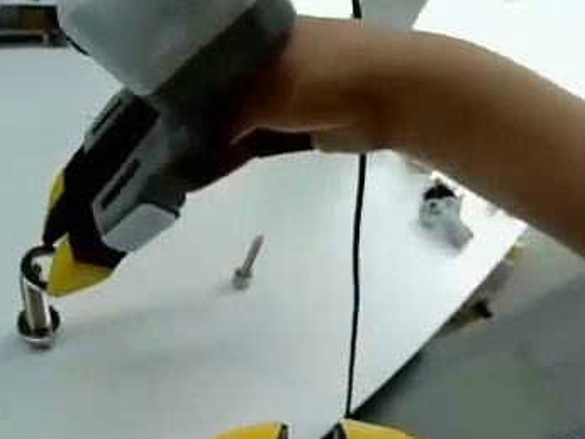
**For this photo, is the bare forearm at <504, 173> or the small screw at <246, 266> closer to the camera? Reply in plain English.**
That's the bare forearm.

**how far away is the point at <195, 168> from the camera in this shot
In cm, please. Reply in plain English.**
14 centimeters, roughly.

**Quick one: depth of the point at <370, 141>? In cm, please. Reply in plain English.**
That's 15 centimeters.

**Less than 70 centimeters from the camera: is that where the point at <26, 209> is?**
Yep

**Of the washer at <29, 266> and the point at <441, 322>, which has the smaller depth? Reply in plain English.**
The washer at <29, 266> is nearer the lens.

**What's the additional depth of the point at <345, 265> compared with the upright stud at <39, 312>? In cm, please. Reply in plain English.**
About 28 centimeters.

